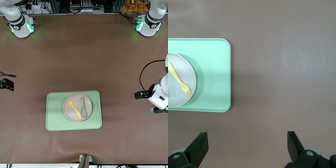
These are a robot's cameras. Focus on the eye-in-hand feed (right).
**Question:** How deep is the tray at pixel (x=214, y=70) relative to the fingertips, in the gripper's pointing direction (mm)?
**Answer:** Around 338 mm

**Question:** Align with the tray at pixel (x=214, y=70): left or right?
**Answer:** Left

